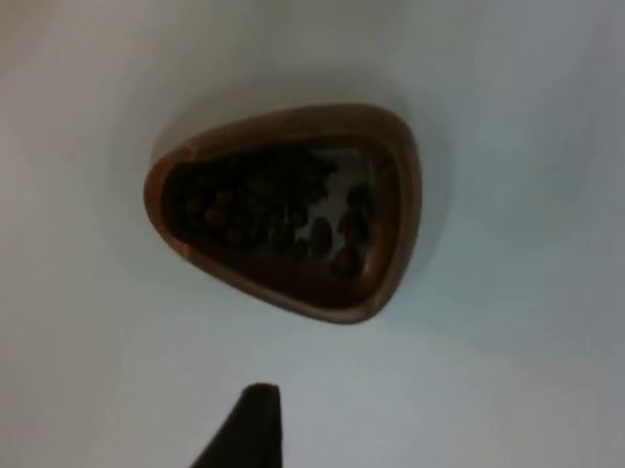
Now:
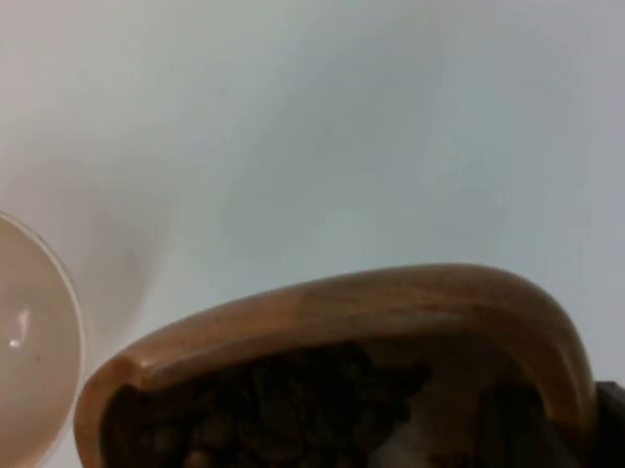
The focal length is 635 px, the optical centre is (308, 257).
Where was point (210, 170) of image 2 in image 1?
out of view
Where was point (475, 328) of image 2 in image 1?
on the gripper
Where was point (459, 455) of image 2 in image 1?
moved
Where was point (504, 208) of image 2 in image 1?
out of view
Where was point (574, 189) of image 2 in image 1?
out of view
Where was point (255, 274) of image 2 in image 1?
out of view
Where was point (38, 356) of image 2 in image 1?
out of view
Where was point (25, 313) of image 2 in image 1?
out of view
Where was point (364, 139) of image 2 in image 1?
out of view
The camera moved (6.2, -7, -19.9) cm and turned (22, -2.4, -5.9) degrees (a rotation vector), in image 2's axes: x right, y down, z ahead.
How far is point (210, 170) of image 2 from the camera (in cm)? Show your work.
In image 1: out of view, so can't triangulate
Estimated depth ≈ 45.2 cm
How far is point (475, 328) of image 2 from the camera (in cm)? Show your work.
In image 1: it moves with the camera, so can't triangulate
Estimated depth ≈ 10.6 cm
